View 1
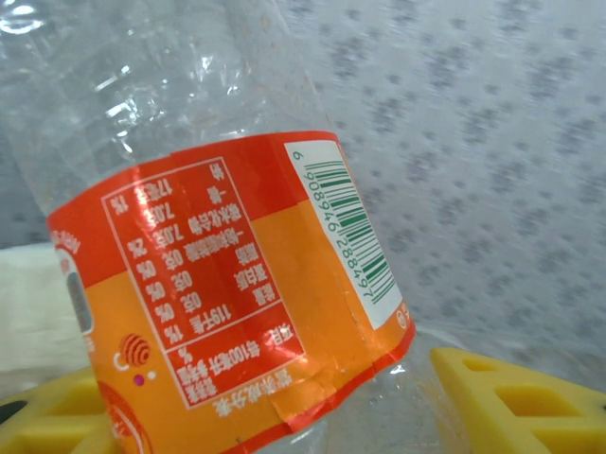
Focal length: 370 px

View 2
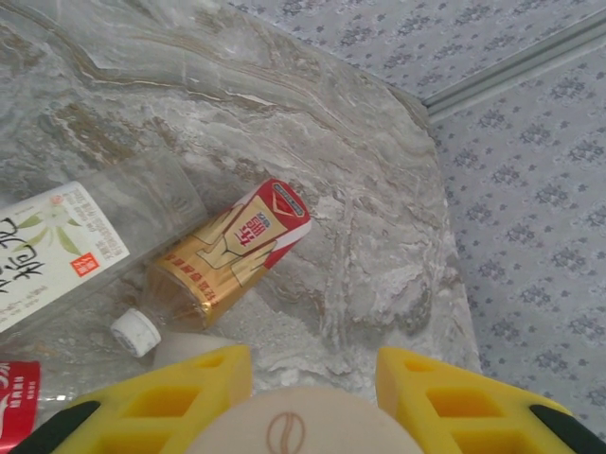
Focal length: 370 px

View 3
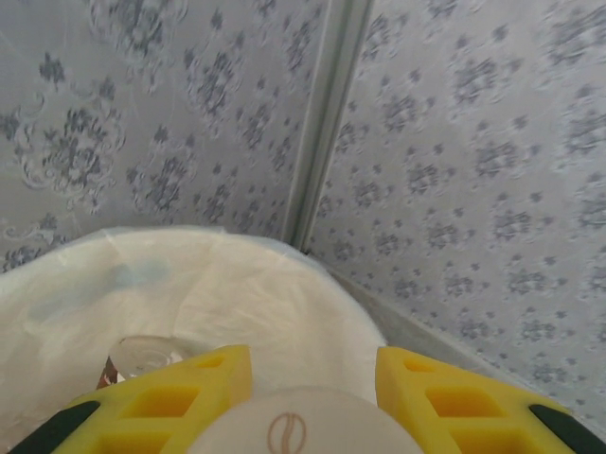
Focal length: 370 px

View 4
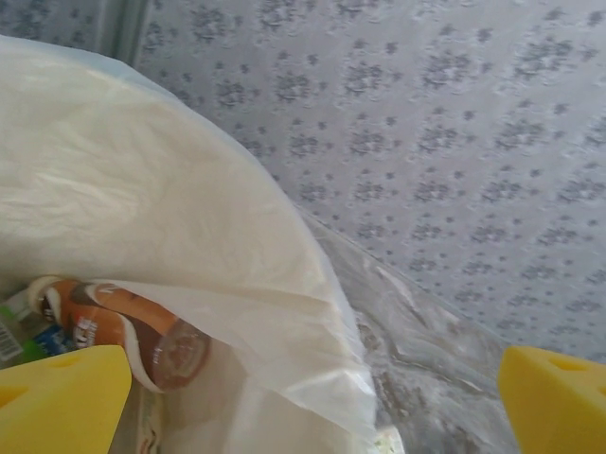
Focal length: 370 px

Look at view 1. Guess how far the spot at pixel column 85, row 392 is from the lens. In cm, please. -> 7.1
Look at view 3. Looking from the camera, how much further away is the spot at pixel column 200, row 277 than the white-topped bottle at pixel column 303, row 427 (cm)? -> 21.8
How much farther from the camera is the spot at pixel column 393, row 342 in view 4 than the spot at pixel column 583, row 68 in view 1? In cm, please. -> 16.5
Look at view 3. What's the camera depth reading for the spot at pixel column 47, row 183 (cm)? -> 20.3
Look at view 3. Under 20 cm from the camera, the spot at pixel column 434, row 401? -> Yep
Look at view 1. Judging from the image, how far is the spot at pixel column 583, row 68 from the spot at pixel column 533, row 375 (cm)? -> 47.7
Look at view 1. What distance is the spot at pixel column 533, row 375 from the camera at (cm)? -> 7.2
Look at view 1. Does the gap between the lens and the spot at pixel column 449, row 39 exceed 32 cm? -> Yep
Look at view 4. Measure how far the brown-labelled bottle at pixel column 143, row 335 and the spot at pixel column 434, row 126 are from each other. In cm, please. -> 37.4
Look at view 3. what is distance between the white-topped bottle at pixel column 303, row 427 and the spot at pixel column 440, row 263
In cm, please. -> 50.3
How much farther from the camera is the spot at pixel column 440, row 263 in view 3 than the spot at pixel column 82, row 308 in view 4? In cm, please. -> 26.3
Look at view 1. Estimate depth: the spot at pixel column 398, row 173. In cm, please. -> 52.0
